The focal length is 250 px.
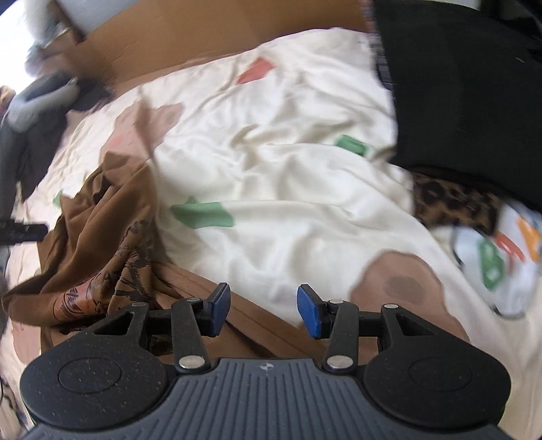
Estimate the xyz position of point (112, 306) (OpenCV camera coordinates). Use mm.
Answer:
(-128, 62, 170)

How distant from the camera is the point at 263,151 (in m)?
0.269

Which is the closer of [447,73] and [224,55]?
[447,73]

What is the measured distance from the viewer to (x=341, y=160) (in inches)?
9.24

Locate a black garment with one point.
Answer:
(467,88)

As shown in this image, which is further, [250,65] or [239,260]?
[250,65]

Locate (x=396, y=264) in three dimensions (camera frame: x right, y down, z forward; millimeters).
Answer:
(101, 27, 181)

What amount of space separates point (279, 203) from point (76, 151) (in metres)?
0.520

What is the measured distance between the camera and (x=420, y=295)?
16.7 cm

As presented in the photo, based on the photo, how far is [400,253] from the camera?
0.600 feet

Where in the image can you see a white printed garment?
(498, 260)

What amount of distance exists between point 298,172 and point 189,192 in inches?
4.95

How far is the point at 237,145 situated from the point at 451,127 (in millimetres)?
227

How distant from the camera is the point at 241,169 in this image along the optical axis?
0.259 m

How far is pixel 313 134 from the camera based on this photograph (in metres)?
0.261

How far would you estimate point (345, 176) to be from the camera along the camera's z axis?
22.4cm

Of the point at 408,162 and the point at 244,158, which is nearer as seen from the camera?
the point at 408,162

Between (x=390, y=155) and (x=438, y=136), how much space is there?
0.061 metres

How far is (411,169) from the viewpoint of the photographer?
0.207 meters
